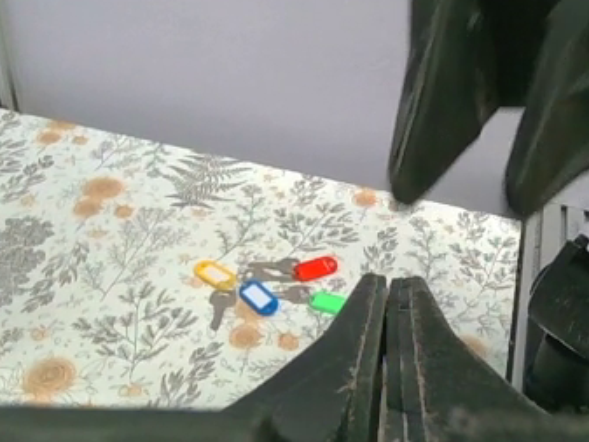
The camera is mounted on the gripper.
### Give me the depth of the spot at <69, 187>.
81.9 centimetres.

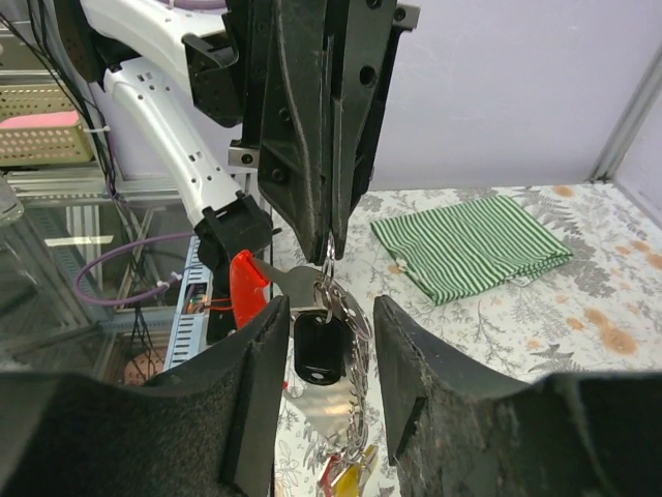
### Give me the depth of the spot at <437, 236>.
67.6 centimetres.

